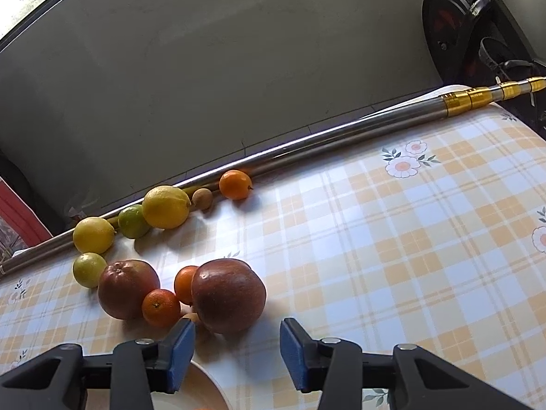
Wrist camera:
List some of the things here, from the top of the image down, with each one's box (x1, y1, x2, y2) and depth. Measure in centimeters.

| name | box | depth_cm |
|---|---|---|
| orange fruit | [219, 170, 253, 200] | 41.6 |
| yellow lemon | [142, 186, 190, 229] | 42.2 |
| small brown round fruit | [192, 188, 213, 211] | 43.9 |
| green lime | [118, 204, 151, 239] | 45.3 |
| yellow lemon | [73, 217, 115, 255] | 46.0 |
| yellow lemon | [73, 253, 107, 289] | 41.7 |
| reddish-brown round fruit | [192, 259, 266, 334] | 26.5 |
| reddish-brown round fruit | [98, 260, 160, 320] | 33.4 |
| orange fruit | [174, 266, 198, 305] | 33.0 |
| orange fruit | [141, 289, 182, 328] | 32.2 |

